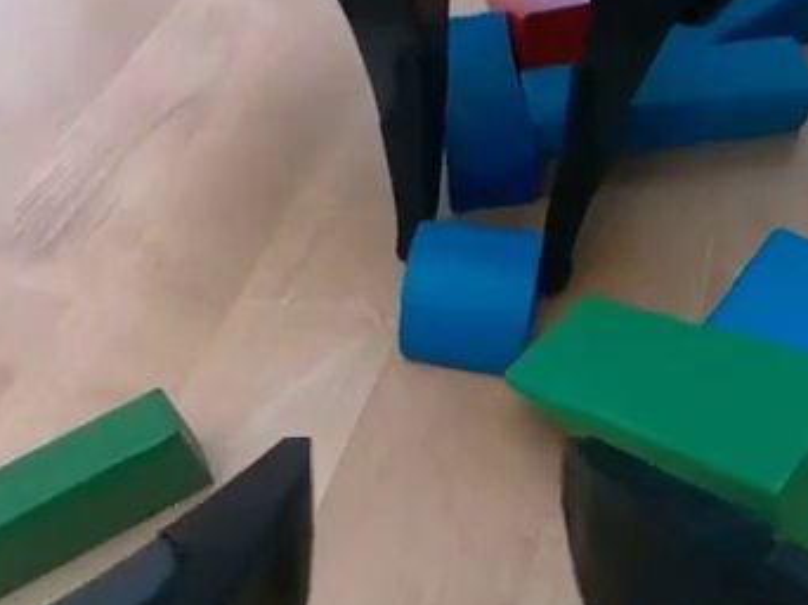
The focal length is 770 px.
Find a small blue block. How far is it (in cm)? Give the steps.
Location: (473, 263)
Edges: (460, 367), (478, 226)
Size in pixels = √((478 − 460)² + (367 − 226)²) = 142 px
Real size ≈ 3.4 cm
Distance = focal length × real size ÷ size in pixels = 770 × 3.4 ÷ 142 = 18.4 cm
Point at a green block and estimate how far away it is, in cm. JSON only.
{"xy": [83, 488], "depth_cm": 15.7}
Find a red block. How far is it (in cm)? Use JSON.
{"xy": [546, 3], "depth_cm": 22.5}
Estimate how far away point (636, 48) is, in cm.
16.1
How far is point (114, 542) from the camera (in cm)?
17.2
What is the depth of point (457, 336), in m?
0.18
